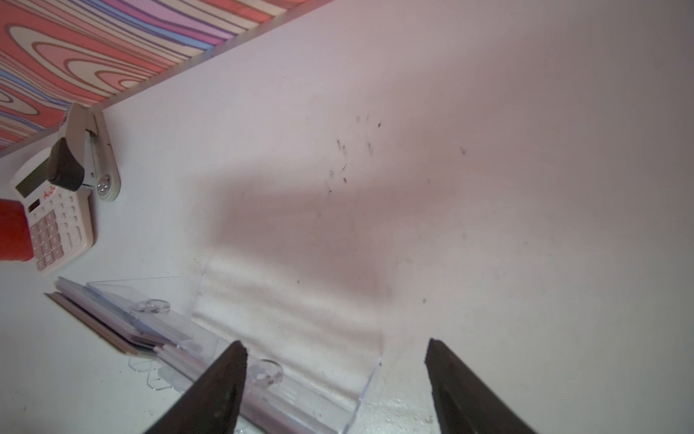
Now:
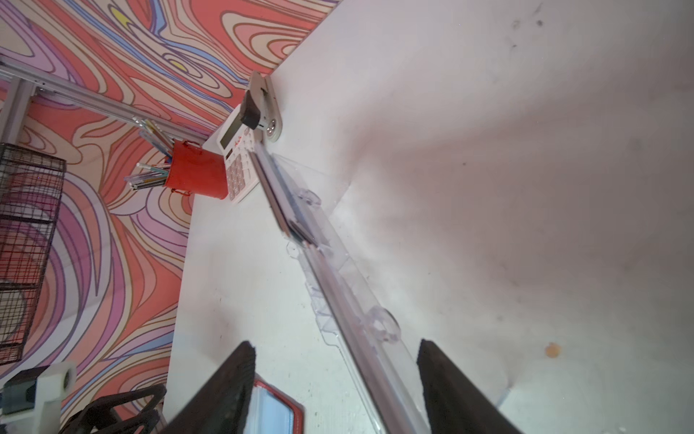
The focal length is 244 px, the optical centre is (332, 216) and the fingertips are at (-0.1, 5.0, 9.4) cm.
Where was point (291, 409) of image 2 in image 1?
out of view
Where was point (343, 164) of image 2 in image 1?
[197, 254]
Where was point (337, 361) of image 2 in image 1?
out of view
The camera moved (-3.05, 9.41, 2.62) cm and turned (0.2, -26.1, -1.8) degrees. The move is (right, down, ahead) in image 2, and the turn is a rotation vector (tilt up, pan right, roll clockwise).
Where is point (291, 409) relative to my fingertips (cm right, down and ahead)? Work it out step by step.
In image 1: out of view, so can't triangulate
Depth ≈ 26.9 cm
Right of the camera ≈ -4.5 cm
Down from the camera ≈ 20.0 cm
From the fingertips = (right, down, depth) - fingertips = (-4.5, 20.0, 26.9) - (-0.1, 5.0, 9.4) = (-4.4, 15.0, 17.5) cm
Between the fingers? no
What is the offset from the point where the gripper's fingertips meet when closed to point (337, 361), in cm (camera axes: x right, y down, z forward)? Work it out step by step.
In image 1: out of view, so can't triangulate
Depth ≈ 24.1 cm
Right of the camera ≈ 0.5 cm
Down from the camera ≈ 13.4 cm
From the fingertips = (right, down, depth) - fingertips = (0.5, 13.4, 24.1) - (-0.1, 5.0, 9.4) = (0.6, 8.4, 14.7) cm
Between the fingers? no
